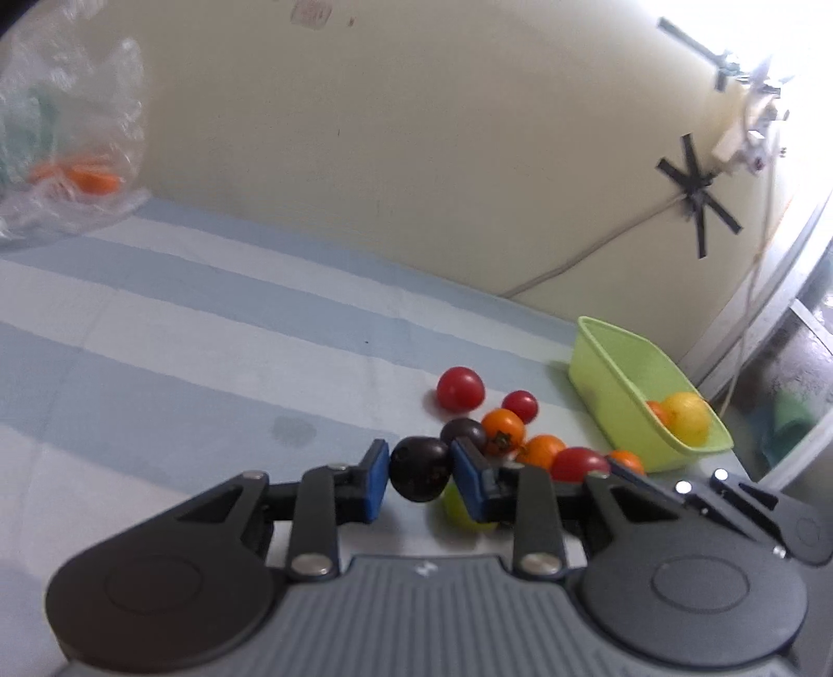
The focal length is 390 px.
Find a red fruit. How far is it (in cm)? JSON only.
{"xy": [521, 403], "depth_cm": 25.1}
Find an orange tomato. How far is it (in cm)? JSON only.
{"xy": [504, 428], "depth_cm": 21.6}
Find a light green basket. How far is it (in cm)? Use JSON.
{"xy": [631, 365], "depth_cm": 40.8}
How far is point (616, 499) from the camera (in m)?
0.08
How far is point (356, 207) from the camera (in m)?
0.36
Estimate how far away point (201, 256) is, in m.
0.25
